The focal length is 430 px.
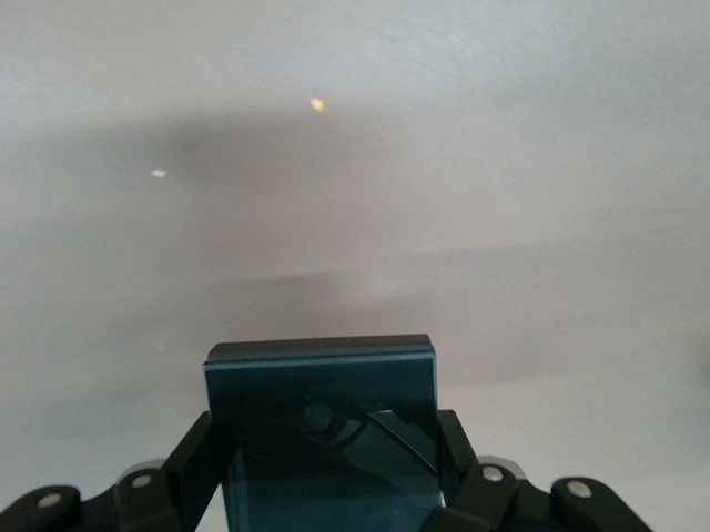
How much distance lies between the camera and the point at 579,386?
260mm

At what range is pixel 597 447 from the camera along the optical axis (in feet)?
0.92

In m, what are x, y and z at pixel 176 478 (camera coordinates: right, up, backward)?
(-0.049, -0.057, -0.116)

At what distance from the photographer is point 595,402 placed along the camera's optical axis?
0.870 feet

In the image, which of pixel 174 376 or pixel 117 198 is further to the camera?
pixel 174 376

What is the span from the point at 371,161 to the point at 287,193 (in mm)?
43

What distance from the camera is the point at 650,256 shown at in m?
0.23

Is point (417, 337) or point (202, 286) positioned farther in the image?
point (202, 286)

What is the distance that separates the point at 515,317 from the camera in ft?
0.79

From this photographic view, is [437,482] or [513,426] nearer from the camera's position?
[437,482]

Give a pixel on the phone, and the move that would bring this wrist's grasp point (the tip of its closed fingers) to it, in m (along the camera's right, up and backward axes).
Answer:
(321, 432), offset (0.000, 0.009, 0.031)

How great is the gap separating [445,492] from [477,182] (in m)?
0.14

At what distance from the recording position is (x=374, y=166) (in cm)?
20.5

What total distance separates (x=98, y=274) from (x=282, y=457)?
149 millimetres

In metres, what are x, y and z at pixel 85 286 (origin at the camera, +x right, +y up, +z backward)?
(-0.141, -0.010, -0.220)

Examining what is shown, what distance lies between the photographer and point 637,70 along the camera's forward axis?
0.638 ft

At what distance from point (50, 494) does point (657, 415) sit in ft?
1.04

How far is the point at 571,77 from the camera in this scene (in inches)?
7.65
